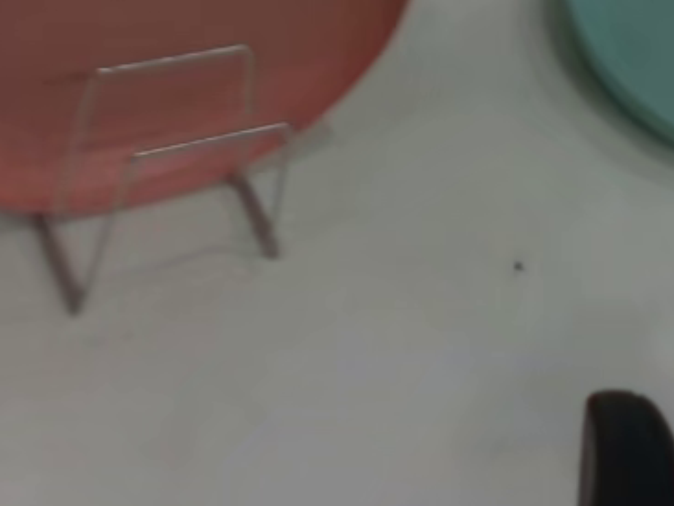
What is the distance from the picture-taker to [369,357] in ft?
1.534

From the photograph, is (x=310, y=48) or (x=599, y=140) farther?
(x=599, y=140)

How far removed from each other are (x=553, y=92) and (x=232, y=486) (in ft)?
0.856

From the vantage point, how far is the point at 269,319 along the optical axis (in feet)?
1.530

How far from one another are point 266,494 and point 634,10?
1.090 feet

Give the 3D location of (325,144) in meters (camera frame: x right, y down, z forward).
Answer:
(-0.006, -0.050, 0.516)

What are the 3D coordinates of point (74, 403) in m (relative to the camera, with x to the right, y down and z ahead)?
(-0.097, 0.056, 0.432)

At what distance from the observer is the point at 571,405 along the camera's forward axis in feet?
1.566

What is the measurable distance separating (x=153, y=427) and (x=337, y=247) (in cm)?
11.2

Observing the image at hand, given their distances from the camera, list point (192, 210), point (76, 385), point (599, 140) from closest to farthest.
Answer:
point (76, 385), point (192, 210), point (599, 140)

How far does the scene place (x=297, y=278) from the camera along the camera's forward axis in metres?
0.479

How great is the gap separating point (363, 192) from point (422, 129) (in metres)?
0.049

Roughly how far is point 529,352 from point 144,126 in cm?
18.8

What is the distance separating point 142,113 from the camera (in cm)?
45.8

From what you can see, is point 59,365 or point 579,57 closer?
point 59,365

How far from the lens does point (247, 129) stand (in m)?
0.474

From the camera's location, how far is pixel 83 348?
0.443m

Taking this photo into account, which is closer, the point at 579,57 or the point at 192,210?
the point at 192,210

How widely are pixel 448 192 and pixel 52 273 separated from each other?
178 millimetres

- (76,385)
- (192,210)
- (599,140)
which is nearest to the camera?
(76,385)

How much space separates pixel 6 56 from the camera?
397 mm

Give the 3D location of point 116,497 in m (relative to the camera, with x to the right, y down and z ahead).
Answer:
(-0.079, 0.088, 0.418)

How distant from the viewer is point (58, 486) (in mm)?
416
